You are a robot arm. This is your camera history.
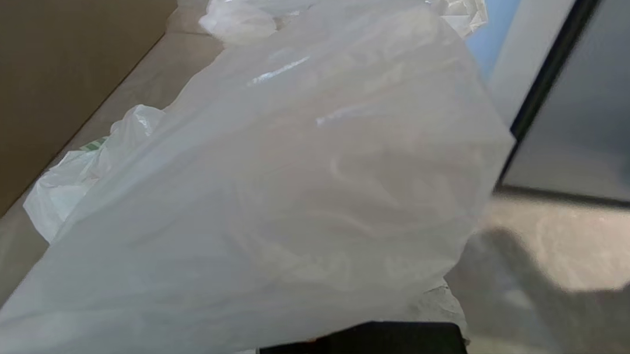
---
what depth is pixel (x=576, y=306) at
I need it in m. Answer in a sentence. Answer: The depth of pixel (x=576, y=306) is 0.80 m.
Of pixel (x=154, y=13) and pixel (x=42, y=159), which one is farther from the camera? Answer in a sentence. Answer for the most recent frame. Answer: Of pixel (x=42, y=159) and pixel (x=154, y=13), the more distant from the viewpoint is pixel (x=154, y=13).
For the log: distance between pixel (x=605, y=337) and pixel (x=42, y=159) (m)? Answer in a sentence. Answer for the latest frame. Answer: Pixel (x=42, y=159) lies at a distance from pixel (x=605, y=337) of about 1.36 m.
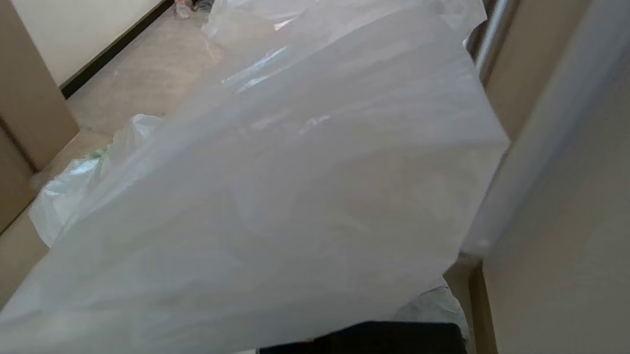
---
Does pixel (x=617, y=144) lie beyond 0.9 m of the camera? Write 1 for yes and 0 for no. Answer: 0
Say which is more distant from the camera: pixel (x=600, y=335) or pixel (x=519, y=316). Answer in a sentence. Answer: Between pixel (x=600, y=335) and pixel (x=519, y=316), the object deeper in the scene is pixel (x=519, y=316).
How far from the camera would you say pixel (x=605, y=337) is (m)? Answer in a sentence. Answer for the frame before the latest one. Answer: Pixel (x=605, y=337) sits 0.75 m from the camera.
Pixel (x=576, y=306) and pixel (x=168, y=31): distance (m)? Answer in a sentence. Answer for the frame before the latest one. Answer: Measured in 3D, the distance from pixel (x=576, y=306) to pixel (x=168, y=31) is 1.64 m.
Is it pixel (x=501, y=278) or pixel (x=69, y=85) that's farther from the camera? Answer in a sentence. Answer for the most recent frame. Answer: Comparing how far pixel (x=501, y=278) and pixel (x=69, y=85) are from the camera, the farther is pixel (x=69, y=85).
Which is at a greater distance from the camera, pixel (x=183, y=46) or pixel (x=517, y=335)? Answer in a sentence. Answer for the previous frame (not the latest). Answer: Checking pixel (x=183, y=46) against pixel (x=517, y=335), the farther from the camera turns out to be pixel (x=183, y=46).
